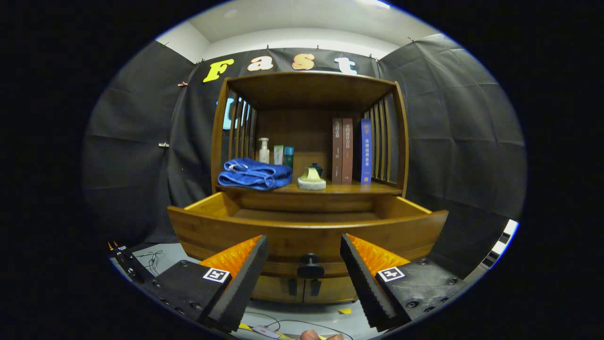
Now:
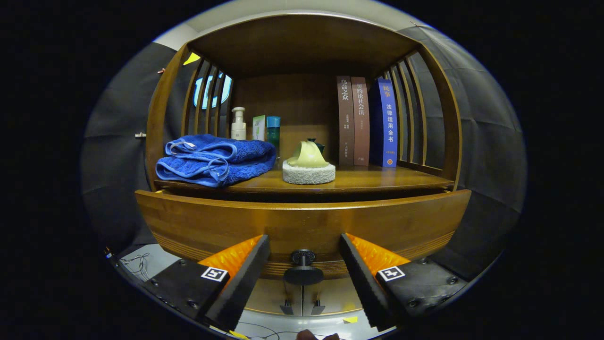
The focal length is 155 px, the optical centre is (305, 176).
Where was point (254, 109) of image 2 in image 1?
[273, 137]
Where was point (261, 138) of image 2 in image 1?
[280, 161]
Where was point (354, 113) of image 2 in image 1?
[343, 146]
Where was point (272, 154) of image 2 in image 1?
[290, 173]
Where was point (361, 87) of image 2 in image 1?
[348, 127]
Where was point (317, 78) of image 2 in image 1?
[320, 114]
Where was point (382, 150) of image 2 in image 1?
[360, 172]
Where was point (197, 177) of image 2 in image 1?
[253, 185]
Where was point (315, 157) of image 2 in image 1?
[315, 177]
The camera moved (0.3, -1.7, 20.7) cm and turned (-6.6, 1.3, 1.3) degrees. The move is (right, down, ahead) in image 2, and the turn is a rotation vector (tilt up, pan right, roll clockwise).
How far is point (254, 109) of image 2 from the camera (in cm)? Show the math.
In image 1: (273, 137)
Lens distortion: too large to triangulate
Depth: about 47.9 cm
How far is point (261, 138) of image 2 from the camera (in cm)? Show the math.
In image 1: (280, 161)
Lens distortion: too large to triangulate
Depth: about 41.3 cm
